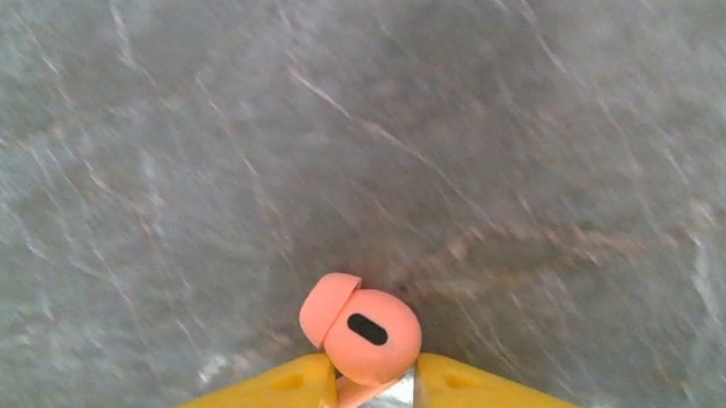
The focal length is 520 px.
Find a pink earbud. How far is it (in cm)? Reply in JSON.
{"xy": [367, 330], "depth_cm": 8.8}
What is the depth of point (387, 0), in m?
0.082
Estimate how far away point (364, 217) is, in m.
0.091
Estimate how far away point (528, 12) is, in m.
0.079
